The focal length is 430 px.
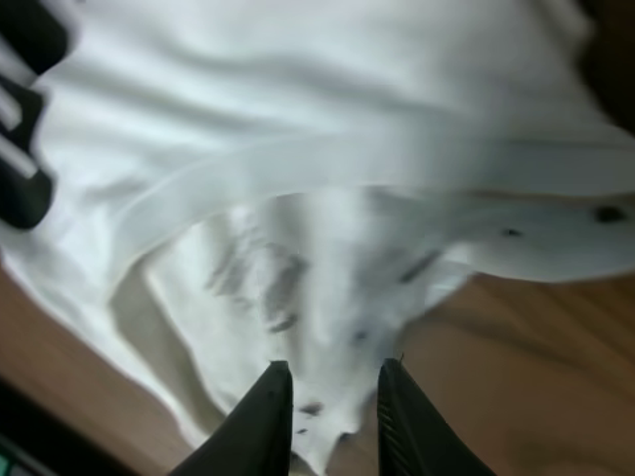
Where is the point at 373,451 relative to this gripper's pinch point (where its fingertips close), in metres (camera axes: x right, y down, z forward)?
(0.022, 0.062, 0.097)

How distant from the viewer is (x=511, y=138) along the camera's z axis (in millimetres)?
135

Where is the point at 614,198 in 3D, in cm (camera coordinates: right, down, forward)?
(9.6, -1.3, 13.3)

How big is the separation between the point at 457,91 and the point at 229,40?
0.243 feet

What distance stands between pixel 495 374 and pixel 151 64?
17.0 cm

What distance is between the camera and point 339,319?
0.556ft

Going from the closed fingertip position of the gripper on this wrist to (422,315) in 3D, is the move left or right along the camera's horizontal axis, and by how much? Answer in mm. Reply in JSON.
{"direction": "right", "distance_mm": 37}

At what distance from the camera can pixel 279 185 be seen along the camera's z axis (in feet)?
0.501

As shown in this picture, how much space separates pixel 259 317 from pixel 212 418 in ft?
0.210

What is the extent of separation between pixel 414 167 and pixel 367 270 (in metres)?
0.042

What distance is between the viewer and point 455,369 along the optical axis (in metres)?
0.169

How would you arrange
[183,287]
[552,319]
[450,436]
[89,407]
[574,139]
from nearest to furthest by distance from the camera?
[450,436] → [574,139] → [552,319] → [183,287] → [89,407]

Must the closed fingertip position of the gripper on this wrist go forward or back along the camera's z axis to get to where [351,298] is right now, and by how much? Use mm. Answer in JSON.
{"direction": "forward", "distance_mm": 70}

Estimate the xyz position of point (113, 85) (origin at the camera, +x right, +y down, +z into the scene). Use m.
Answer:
(-0.072, -0.054, 0.154)

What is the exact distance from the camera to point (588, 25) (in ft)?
0.398

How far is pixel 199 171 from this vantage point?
157 millimetres

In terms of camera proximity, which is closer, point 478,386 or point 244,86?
point 244,86

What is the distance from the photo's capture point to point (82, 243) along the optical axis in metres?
0.178

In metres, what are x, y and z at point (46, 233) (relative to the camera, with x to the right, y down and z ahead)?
(-0.113, -0.002, 0.183)

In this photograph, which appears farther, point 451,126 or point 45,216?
point 45,216

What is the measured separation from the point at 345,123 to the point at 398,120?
1.7cm

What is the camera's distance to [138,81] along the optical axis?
15.1 cm

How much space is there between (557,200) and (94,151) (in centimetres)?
16.6

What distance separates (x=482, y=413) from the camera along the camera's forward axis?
0.172 metres

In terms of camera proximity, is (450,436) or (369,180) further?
(369,180)

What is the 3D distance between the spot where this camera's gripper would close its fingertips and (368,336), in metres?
0.078

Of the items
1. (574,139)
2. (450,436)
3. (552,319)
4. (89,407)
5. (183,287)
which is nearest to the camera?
(450,436)
